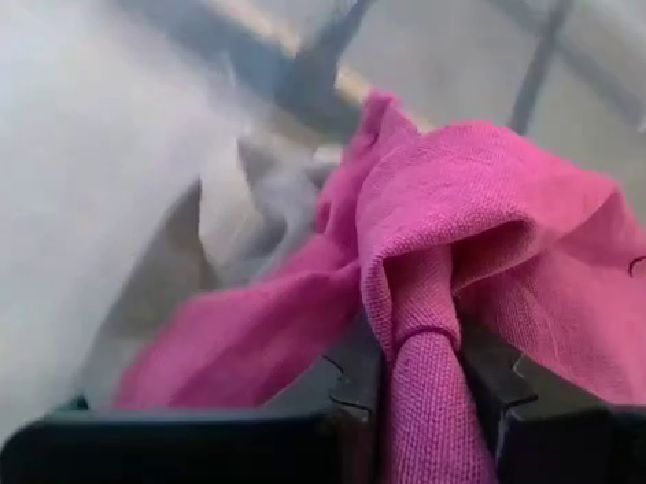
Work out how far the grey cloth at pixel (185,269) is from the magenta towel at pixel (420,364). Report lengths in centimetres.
15.4 centimetres or so.
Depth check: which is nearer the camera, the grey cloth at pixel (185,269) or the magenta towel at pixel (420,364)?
The magenta towel is closest.
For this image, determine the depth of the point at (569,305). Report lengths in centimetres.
Estimated at 11.1 centimetres.
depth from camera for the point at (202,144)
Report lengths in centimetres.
Approximately 22.7 centimetres.
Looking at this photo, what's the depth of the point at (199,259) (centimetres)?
Looks like 20.9 centimetres.
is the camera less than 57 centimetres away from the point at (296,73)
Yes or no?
Yes.
